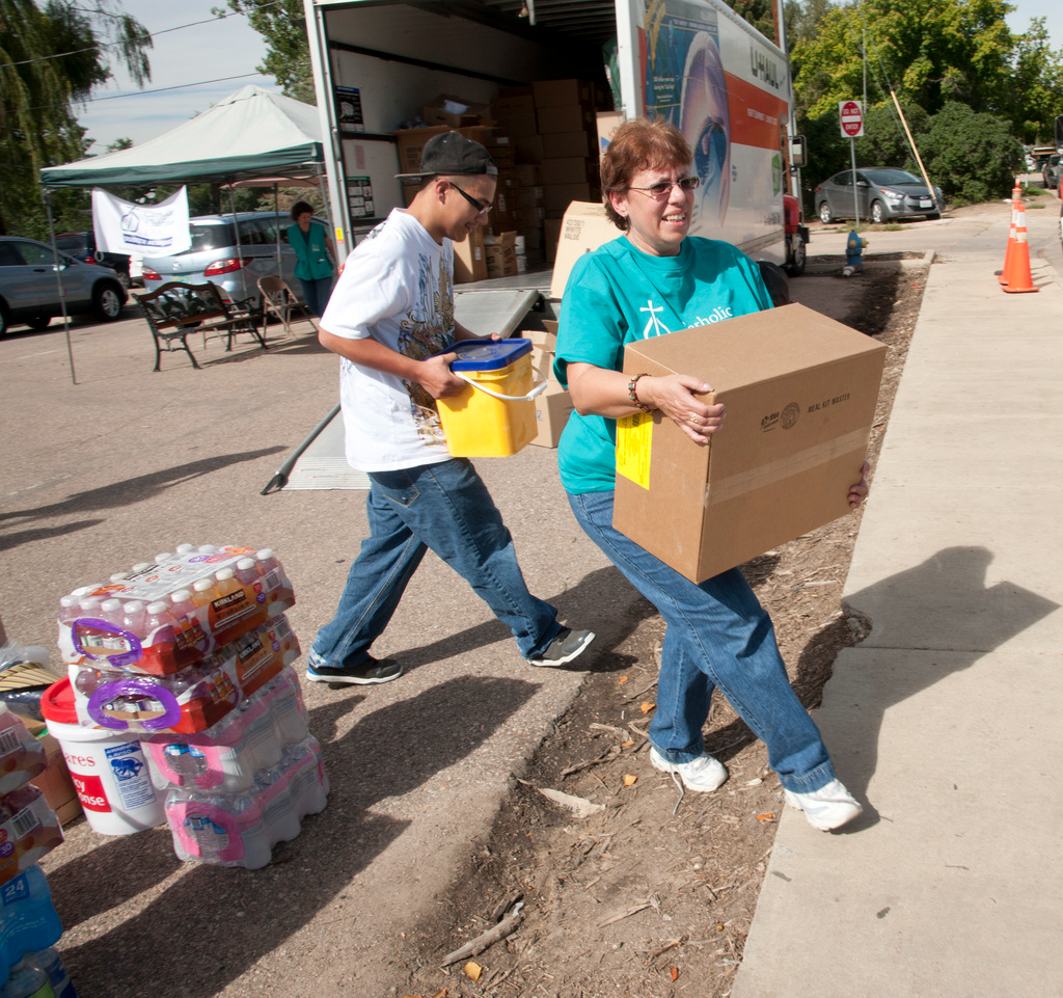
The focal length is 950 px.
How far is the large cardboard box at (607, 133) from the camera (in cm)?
743.8
